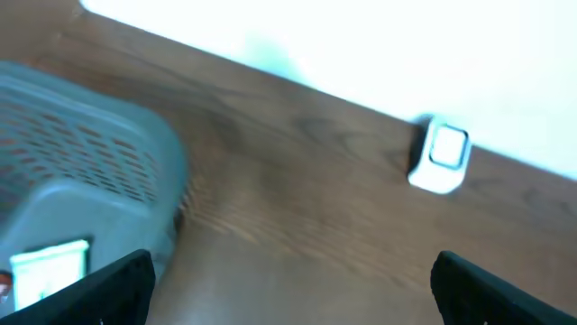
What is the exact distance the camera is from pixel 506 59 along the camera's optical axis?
464mm

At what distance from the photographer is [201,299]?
45.3 cm

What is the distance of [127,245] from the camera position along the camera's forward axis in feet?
1.412

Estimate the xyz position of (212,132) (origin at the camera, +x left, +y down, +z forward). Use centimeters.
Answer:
(15.2, -5.9, 56.9)

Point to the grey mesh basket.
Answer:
(90, 154)

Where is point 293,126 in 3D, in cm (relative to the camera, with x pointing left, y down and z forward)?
(-0.6, -7.4, 60.5)

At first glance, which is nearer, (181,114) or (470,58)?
(470,58)

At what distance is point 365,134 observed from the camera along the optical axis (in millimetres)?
629

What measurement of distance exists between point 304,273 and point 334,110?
34.1 cm

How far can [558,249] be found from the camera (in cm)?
60.1

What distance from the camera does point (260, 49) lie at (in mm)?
584

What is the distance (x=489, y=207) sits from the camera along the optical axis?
0.612m

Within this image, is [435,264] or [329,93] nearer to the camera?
[435,264]

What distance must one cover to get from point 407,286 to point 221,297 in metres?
0.323

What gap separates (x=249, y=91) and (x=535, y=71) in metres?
0.507

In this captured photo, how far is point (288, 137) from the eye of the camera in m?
0.593

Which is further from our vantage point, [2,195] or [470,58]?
[470,58]

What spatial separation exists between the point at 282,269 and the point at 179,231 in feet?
0.600
